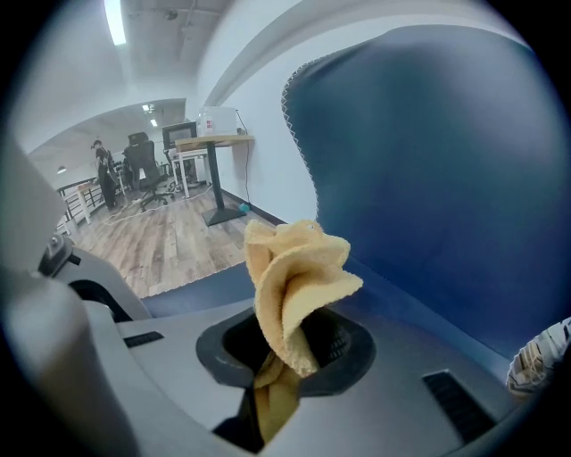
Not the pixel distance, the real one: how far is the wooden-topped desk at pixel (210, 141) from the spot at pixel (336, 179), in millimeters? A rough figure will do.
1071 millimeters
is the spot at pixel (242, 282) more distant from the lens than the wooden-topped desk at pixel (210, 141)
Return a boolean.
false
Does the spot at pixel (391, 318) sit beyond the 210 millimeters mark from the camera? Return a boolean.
false
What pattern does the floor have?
Wood-plank grain
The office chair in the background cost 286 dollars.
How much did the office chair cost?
286 dollars
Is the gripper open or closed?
Closed on something
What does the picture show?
A gripper's wide-angle view of a yellow cloth in front of a large dark blue panel, with an office area and a person in the background.
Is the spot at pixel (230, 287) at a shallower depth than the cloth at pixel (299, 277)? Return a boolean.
false
